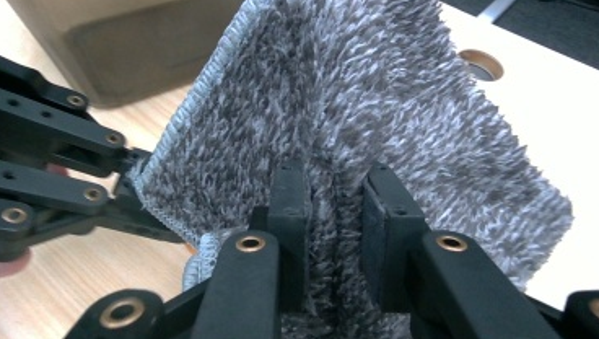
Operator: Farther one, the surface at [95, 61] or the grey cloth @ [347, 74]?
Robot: The surface at [95, 61].
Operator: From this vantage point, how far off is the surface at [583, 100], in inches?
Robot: 13.5 inches.
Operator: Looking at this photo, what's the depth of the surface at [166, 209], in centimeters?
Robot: 12.0 centimeters.
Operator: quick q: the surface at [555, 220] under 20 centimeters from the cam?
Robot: Yes.
